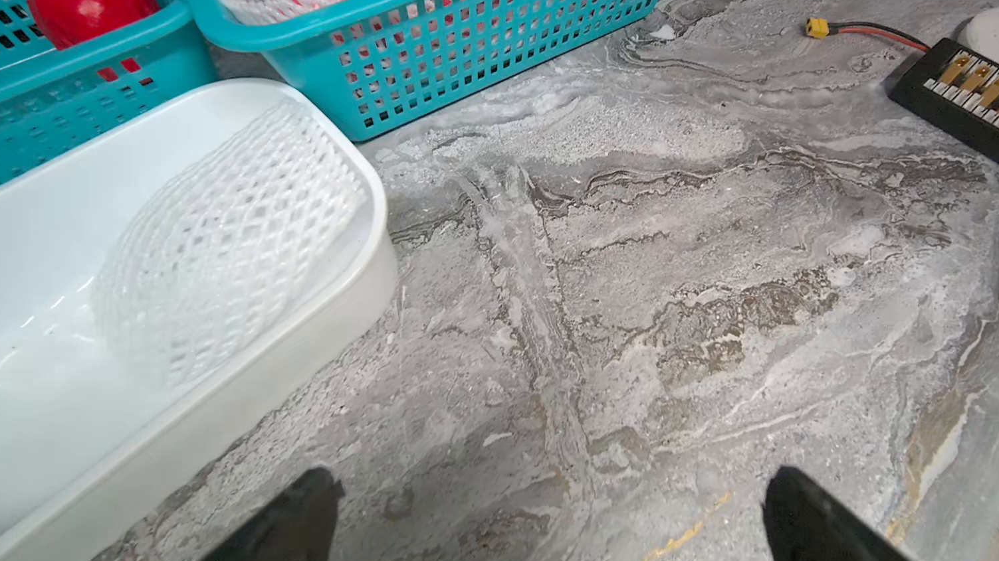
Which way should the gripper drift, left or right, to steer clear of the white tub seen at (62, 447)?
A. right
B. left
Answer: A.
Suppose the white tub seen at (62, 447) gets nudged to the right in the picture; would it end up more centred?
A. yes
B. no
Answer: A.
